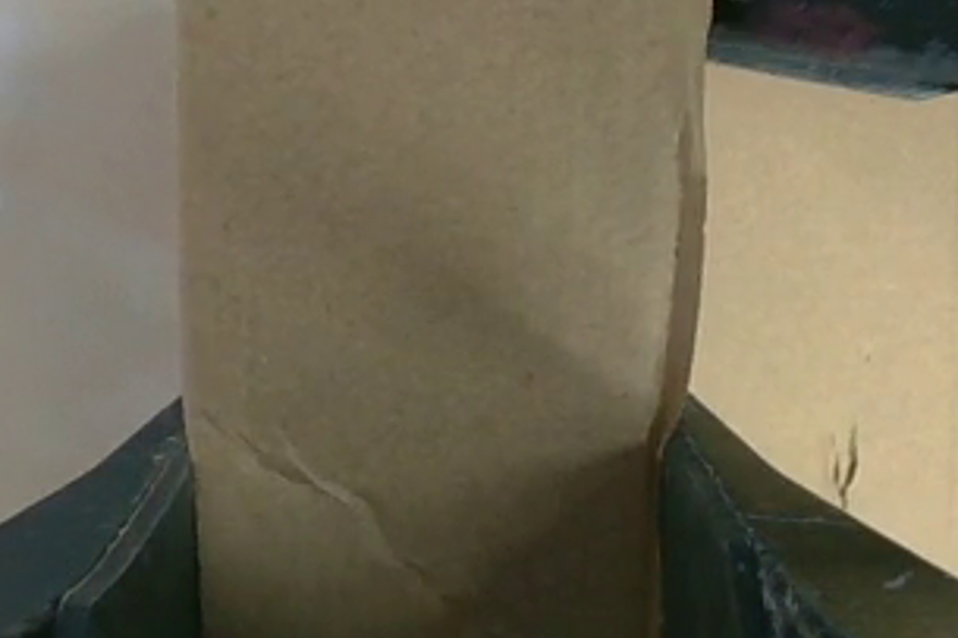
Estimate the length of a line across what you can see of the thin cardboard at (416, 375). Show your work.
Physical span ~ 4.6 cm
Endpoints: (186, 375), (686, 375)
Span in the image = 686 - 186 = 500 px
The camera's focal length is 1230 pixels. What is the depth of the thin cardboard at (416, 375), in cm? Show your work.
Distance from the camera = focal length * physical span / span in the image = 1230 * 4.6 / 500 = 11.3 cm
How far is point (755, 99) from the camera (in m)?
0.208
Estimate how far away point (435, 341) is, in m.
0.112
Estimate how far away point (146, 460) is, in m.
0.113
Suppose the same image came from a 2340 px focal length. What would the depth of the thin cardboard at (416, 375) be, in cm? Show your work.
Distance from the camera = focal length * physical span / span in the image = 2340 * 4.6 / 500 = 21.5 cm
